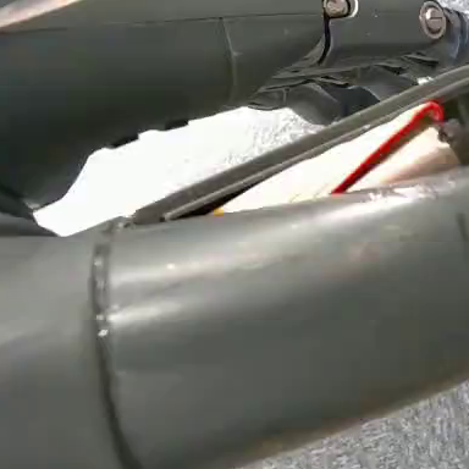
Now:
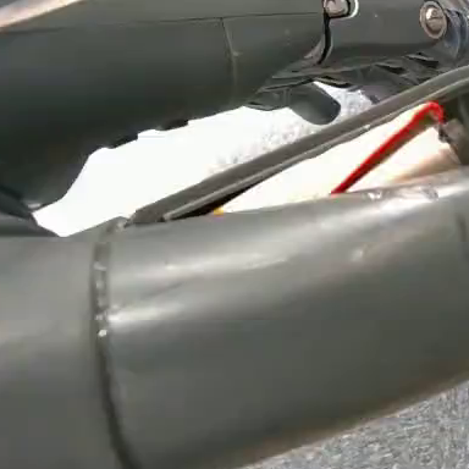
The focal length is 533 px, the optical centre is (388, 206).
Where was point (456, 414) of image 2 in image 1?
[418, 421]
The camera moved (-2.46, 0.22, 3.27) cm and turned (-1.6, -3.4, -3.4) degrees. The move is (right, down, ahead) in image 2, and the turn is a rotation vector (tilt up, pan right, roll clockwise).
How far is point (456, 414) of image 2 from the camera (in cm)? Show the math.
Same point in image 1: (418, 421)
Lens distortion: small
Corrected for the turn = (418, 421) rotated by (1.6, 3.4, 3.4) degrees = (437, 407)
Disparity in x = 437 - 456 = -19 px
Pixels from centre = 437 - 388 = 49 px
Depth = (focal length * move right - pixels from centre * move ahead) / disparity = (533 * (-2.46) - 49 * 3.27) / (-19) = (-1311.18 - 160.23) / (-19) = -1471.41 / (-19) = 77.4 cm
